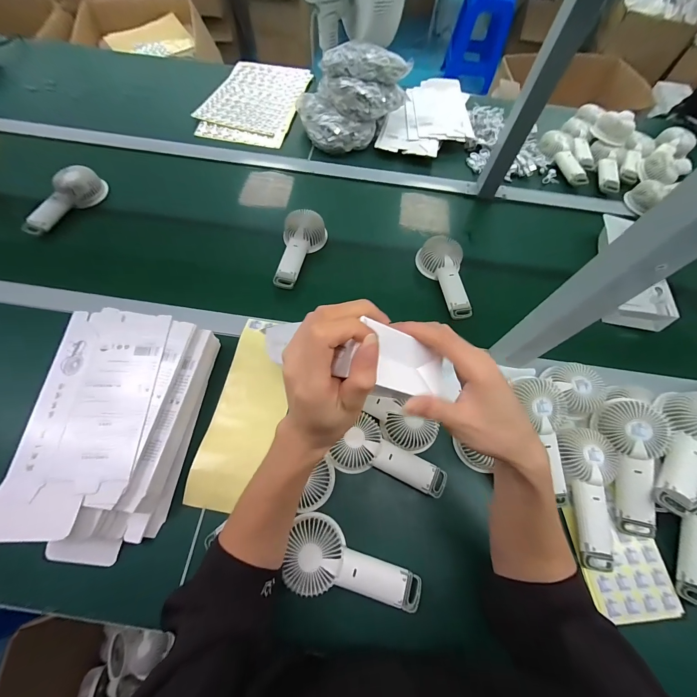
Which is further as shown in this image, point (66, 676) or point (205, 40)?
point (205, 40)

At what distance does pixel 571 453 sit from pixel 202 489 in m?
0.528

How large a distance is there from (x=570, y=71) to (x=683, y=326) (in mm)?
1786

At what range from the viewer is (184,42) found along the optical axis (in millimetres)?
1250

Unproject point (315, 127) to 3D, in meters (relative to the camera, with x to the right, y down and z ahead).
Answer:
(-0.076, -0.506, 0.690)

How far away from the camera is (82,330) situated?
42.6cm

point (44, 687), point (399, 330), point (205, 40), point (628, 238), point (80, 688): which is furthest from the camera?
point (205, 40)

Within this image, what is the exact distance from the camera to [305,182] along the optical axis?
0.693 m

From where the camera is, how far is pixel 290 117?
782 millimetres

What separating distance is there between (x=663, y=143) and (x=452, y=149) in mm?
535

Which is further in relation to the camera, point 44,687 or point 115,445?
point 44,687

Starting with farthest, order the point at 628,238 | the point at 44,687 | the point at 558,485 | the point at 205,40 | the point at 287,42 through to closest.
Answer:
the point at 287,42 > the point at 205,40 > the point at 44,687 > the point at 558,485 > the point at 628,238

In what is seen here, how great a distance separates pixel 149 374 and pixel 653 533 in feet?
2.342

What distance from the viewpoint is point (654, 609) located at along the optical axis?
38.2 cm

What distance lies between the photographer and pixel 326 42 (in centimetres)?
80.3

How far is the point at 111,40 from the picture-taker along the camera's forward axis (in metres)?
1.177

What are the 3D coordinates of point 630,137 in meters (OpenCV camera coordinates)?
(0.692, -0.518, 0.736)

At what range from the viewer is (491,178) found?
659 millimetres

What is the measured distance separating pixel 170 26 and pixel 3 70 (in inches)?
28.49

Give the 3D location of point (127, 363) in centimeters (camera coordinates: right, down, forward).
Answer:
(-31.0, 2.1, 42.1)

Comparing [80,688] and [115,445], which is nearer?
[115,445]

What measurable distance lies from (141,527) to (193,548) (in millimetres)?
72

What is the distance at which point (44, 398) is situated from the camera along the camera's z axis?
0.389m
